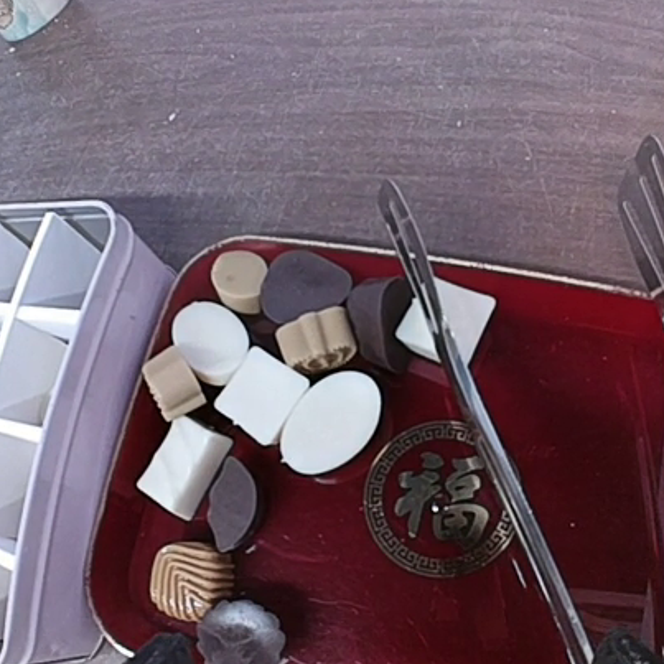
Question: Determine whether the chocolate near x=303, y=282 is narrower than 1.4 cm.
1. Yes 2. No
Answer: 2. No

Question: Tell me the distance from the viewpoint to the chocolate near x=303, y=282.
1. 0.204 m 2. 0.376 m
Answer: 1. 0.204 m

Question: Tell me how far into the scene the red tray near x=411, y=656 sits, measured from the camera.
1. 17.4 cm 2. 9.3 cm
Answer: 1. 17.4 cm

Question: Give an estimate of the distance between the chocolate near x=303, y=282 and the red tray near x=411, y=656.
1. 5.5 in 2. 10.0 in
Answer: 1. 5.5 in

